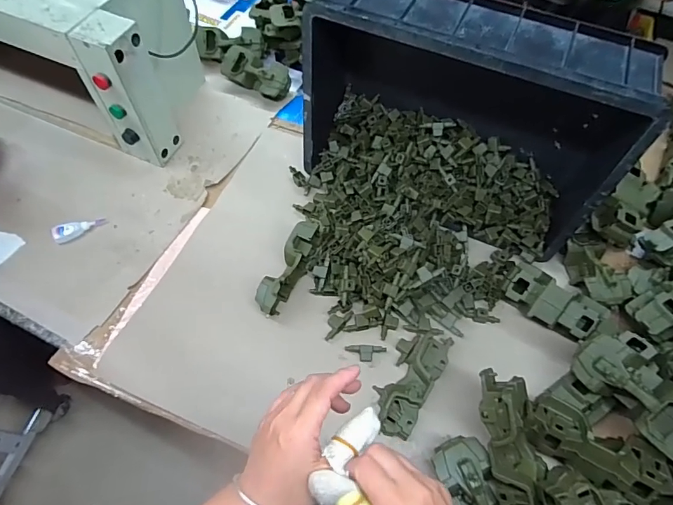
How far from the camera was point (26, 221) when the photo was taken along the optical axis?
84.0 centimetres

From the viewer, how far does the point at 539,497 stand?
55.0 cm

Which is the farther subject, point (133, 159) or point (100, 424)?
point (100, 424)

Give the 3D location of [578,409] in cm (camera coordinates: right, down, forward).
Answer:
(34.9, 22.6, 61.1)

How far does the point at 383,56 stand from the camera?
84.4cm

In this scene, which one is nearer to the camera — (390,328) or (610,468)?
(610,468)

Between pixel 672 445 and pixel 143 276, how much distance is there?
2.788 feet

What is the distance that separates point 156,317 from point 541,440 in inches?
25.56

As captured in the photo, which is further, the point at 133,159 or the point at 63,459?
the point at 63,459

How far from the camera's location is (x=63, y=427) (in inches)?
52.44

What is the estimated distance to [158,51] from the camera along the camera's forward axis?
89.6 centimetres

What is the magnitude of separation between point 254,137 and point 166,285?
391 millimetres

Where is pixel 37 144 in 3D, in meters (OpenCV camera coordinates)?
(-0.679, -0.246, 0.959)

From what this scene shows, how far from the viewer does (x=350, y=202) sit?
0.859 meters

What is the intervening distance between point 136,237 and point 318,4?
0.545 metres

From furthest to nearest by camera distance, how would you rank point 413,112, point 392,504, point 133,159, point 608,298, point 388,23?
1. point 133,159
2. point 413,112
3. point 608,298
4. point 388,23
5. point 392,504

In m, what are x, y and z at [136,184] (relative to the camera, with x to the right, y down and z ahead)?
(-0.434, -0.148, 0.918)

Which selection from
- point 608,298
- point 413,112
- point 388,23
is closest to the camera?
point 388,23

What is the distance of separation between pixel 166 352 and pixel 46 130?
0.650m

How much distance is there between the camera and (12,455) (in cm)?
119.7

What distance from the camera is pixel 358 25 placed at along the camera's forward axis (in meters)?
0.605

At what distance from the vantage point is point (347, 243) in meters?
0.776

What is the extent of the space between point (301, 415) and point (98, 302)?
60.2cm
